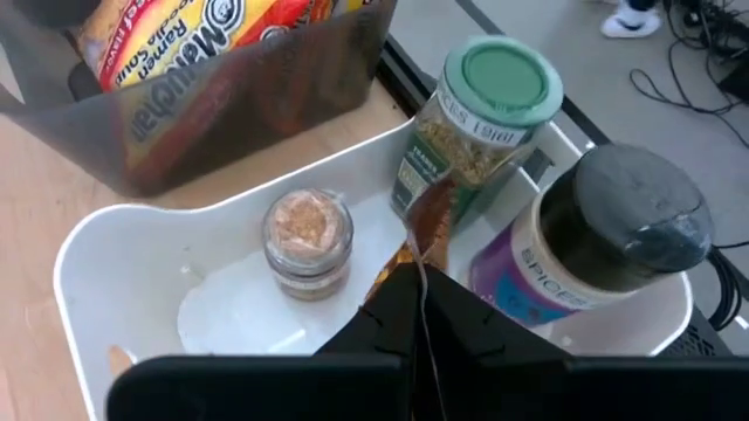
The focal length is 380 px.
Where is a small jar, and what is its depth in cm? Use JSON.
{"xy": [308, 226], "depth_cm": 15.6}
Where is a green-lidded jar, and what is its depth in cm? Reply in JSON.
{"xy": [497, 95], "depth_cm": 12.9}
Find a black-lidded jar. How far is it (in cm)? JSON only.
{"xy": [612, 232], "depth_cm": 10.4}
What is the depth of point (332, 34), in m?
0.19
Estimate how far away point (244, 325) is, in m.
0.19
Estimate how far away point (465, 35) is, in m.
1.59
